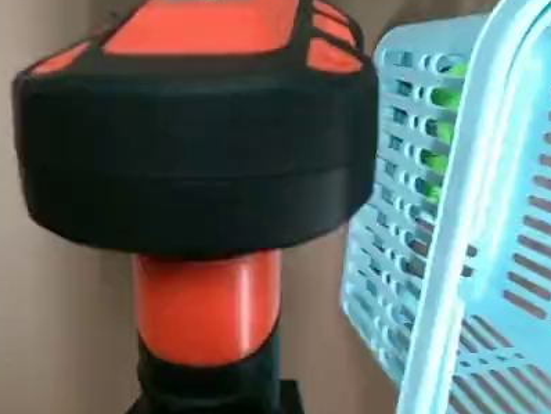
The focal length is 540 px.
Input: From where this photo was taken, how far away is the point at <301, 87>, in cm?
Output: Its depth is about 8.0 centimeters.
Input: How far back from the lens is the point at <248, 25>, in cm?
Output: 10.4 centimeters or so.
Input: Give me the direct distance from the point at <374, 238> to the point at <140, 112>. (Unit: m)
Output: Looks like 0.365 meters.
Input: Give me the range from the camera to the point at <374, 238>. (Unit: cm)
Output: Roughly 42.6 centimeters from the viewpoint.
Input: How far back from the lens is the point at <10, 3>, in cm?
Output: 33.7 centimeters.
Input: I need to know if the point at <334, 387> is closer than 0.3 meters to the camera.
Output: nope
